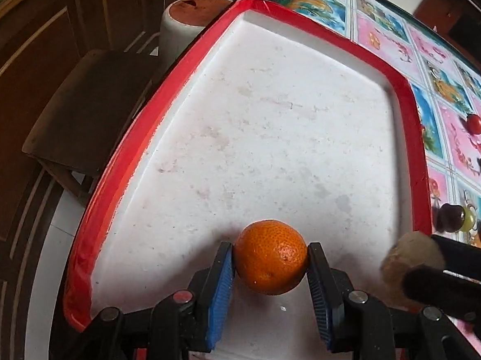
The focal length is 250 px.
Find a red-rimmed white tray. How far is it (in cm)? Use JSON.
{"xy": [276, 118], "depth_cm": 18.6}
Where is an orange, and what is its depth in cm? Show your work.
Pixel: (269, 253)
Edges: (233, 257), (307, 257)
Size in pixels = 307 - 233 = 74 px
Actual size ~ 3.3 cm
Depth = focal length * actual size / size in pixels = 250 * 3.3 / 74 = 11.1 cm
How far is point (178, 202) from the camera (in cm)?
13.7
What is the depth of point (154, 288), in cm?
11.5
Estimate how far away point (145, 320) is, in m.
0.07
